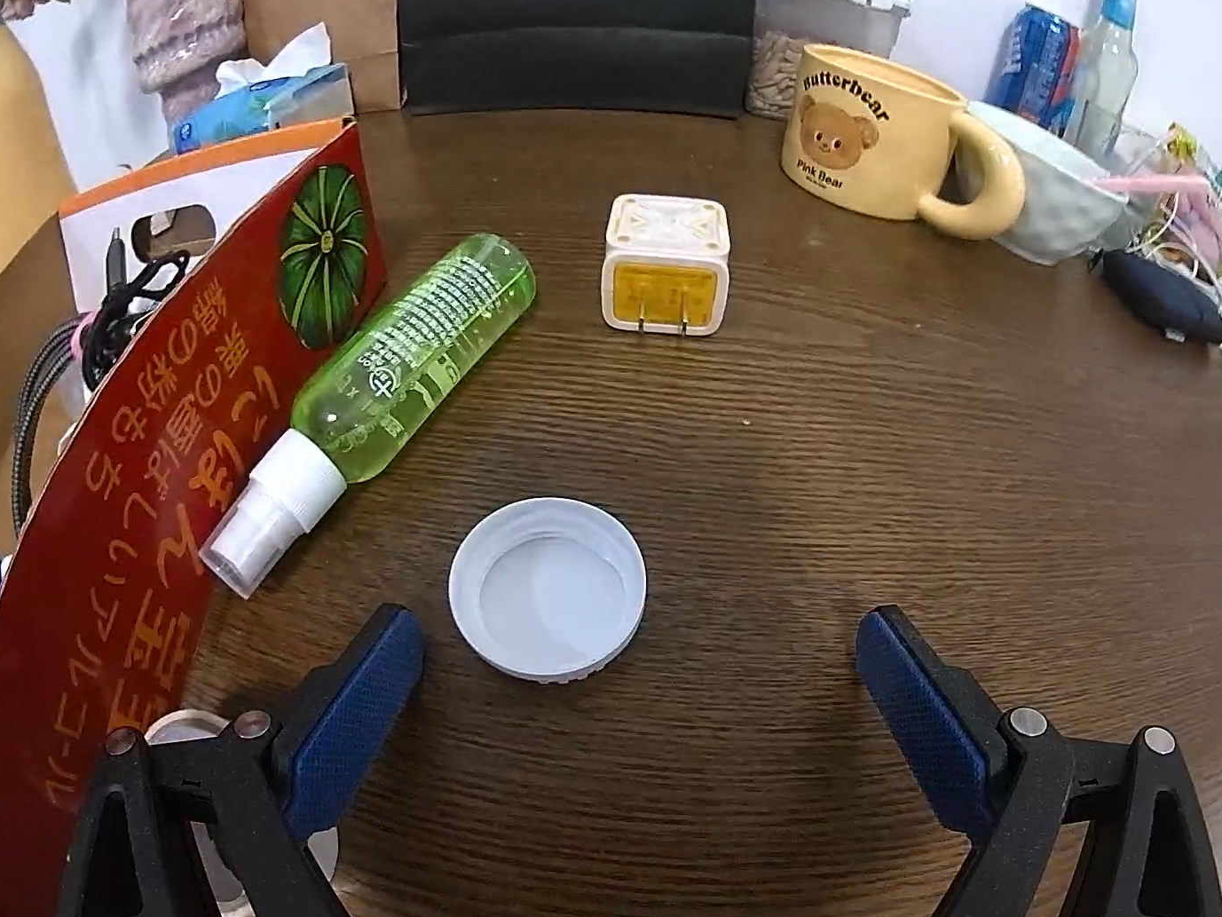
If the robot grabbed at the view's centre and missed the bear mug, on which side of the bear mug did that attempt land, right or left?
left
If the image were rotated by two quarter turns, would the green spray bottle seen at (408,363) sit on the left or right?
right
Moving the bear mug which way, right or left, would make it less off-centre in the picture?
left
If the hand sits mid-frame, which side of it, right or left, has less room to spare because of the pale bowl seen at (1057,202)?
right
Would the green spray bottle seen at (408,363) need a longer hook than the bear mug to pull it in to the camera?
no
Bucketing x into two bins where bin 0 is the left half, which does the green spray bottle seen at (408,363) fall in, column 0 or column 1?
column 0
